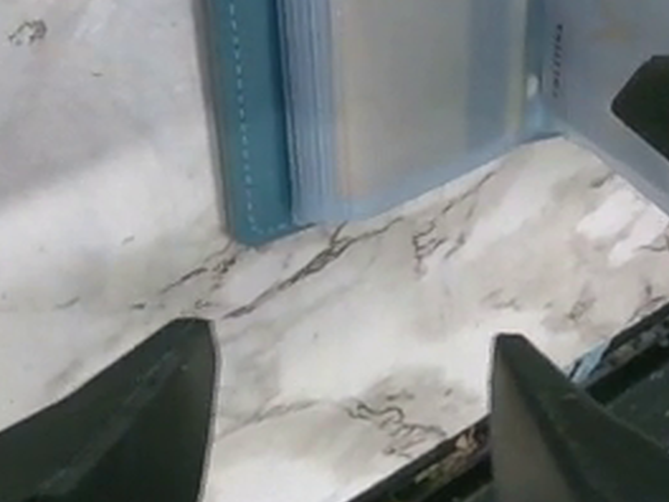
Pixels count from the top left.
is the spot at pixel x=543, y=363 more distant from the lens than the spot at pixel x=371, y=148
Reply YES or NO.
NO
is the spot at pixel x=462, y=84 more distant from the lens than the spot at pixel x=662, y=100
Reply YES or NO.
YES
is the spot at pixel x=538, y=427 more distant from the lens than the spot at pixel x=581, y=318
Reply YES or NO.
NO
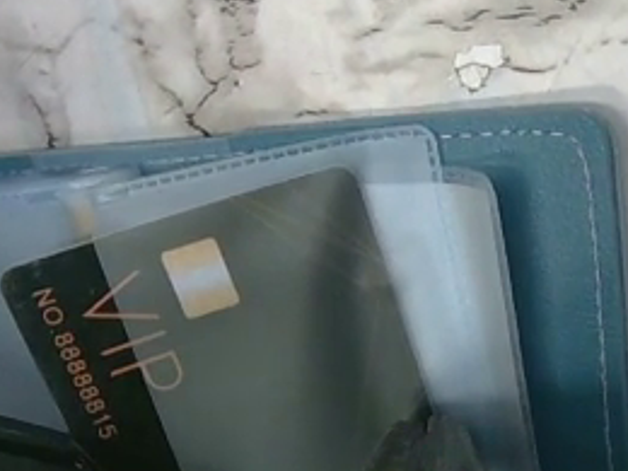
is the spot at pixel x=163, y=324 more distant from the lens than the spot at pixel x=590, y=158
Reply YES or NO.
YES
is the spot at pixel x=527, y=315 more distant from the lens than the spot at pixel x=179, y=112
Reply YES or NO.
NO
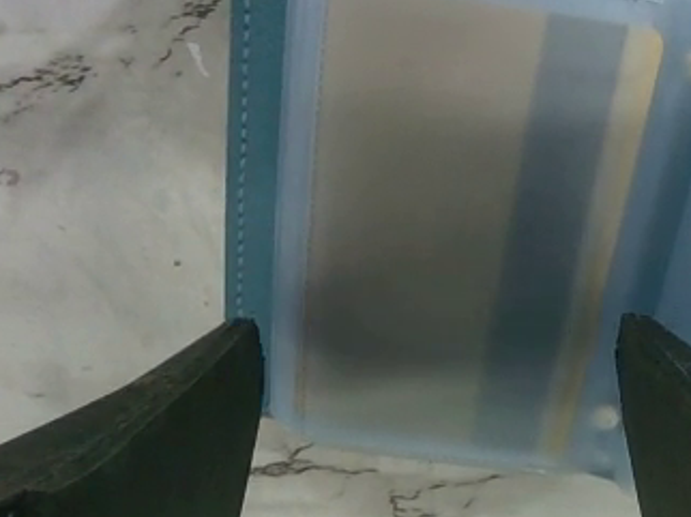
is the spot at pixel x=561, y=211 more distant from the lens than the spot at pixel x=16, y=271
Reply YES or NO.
NO
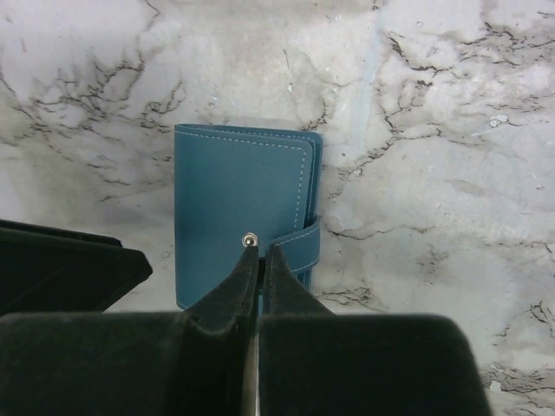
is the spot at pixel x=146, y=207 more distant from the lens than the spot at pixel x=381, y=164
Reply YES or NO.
YES
